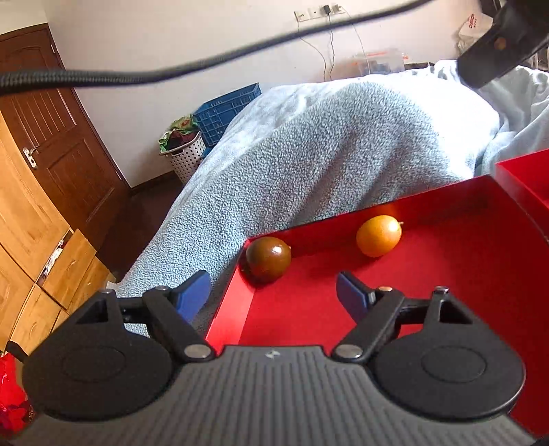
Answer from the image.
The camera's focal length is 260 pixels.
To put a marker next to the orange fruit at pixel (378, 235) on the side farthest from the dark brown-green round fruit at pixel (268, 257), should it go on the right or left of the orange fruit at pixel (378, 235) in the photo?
Right
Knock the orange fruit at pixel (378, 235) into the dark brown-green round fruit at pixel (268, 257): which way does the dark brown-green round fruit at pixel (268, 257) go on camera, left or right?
Left
